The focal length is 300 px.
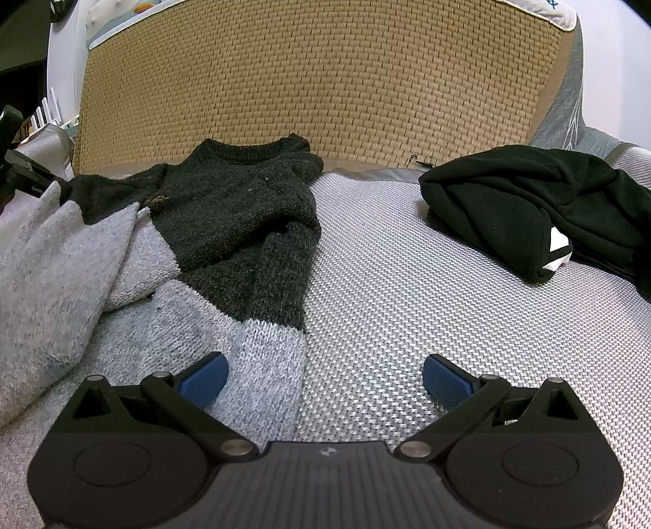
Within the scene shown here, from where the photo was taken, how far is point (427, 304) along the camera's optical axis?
19.0cm

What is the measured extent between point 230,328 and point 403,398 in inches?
3.70

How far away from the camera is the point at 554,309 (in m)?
0.183

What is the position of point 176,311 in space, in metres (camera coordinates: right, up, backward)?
(-0.084, -0.015, -0.151)

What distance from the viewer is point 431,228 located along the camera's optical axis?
287 mm

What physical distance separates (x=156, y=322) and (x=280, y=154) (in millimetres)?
365

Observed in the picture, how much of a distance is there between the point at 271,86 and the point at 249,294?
43.0cm

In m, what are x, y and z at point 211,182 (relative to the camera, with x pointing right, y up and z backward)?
(-0.151, 0.129, -0.351)

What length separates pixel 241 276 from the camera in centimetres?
18.7

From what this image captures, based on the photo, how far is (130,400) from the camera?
69 millimetres

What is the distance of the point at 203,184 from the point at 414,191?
27.7cm

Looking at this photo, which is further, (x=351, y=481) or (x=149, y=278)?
(x=149, y=278)

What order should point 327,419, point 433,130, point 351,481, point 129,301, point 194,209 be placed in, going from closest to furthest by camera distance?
point 351,481 → point 327,419 → point 129,301 → point 194,209 → point 433,130

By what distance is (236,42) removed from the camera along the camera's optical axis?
15.76 inches

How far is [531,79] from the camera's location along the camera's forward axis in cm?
32.6

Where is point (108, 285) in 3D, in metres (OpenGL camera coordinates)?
(-0.157, -0.001, -0.173)

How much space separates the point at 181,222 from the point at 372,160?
304mm

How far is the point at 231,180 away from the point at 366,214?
0.578 feet

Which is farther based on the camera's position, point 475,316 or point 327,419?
point 475,316

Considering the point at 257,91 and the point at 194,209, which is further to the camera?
the point at 257,91

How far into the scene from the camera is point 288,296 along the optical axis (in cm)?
16.5

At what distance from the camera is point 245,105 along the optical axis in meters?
0.449

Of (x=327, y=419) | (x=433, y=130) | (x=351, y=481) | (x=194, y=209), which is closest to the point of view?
(x=351, y=481)
